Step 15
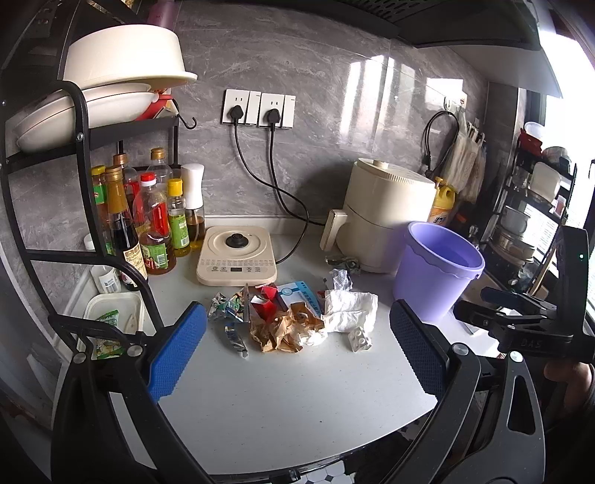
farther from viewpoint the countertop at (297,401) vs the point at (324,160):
The point at (324,160).
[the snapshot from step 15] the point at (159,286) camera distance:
41.2 cm.
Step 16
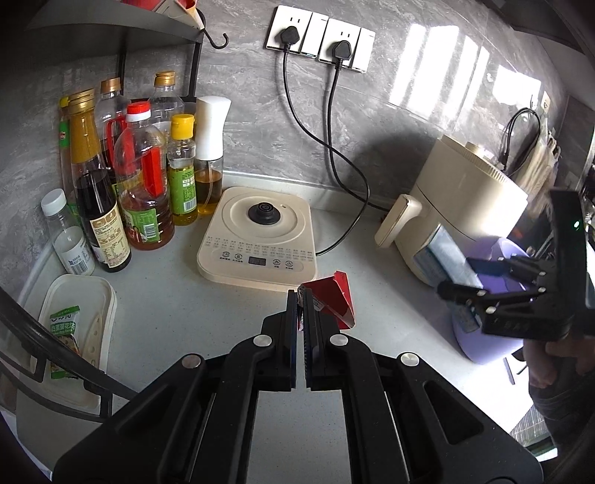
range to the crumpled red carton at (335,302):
13.2 cm.
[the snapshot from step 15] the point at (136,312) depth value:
32.1 cm.
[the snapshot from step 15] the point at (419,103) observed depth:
57.9 cm.
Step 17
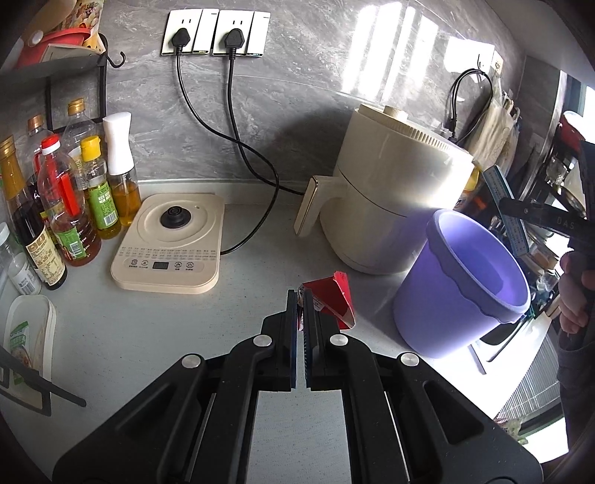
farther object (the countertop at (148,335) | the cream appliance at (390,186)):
The cream appliance.
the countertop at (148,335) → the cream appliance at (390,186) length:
37.2 cm.
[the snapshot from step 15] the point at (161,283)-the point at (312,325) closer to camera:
The point at (312,325).
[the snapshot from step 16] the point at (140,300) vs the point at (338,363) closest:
The point at (338,363).
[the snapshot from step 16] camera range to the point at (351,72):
32.1 cm.
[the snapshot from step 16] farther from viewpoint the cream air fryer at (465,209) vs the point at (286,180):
The point at (286,180).
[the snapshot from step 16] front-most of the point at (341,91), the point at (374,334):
The point at (374,334).
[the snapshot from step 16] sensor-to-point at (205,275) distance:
28.2 cm.
